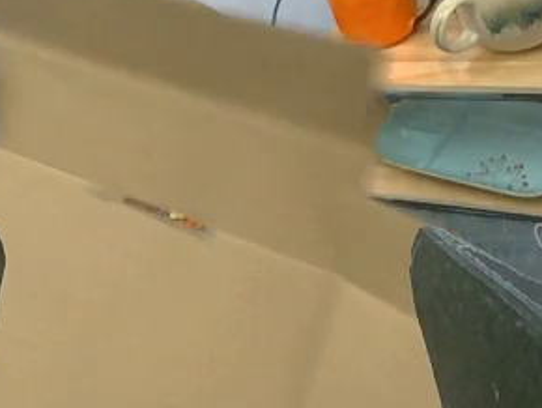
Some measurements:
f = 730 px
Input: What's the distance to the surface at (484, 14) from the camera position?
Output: 62.3 cm.
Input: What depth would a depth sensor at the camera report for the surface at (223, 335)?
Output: 32.5 cm.
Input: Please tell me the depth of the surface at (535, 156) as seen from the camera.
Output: 76.5 cm.
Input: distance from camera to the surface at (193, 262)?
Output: 32.7 cm.
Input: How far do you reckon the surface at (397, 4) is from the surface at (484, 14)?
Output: 10.6 cm.
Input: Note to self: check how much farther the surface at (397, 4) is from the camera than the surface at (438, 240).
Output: 56.6 cm.
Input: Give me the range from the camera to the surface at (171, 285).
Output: 32.8 cm.
